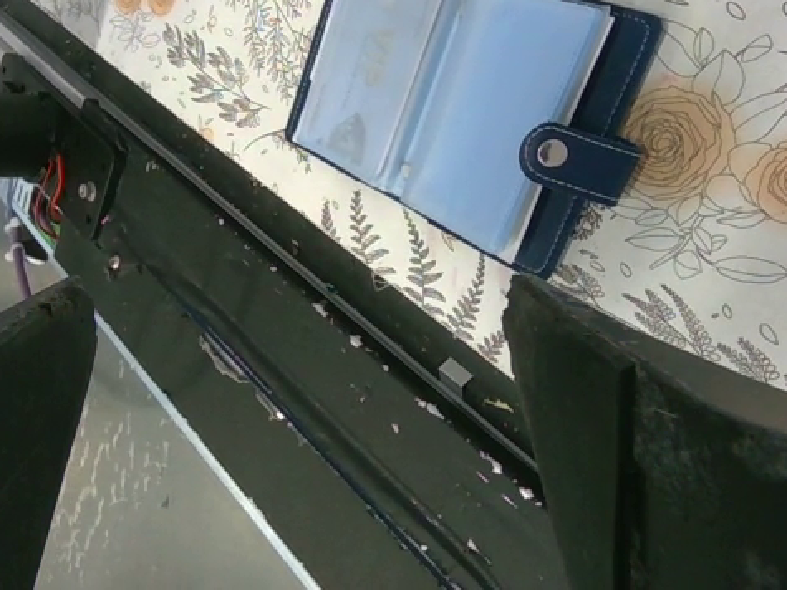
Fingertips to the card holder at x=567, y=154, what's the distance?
132 mm.
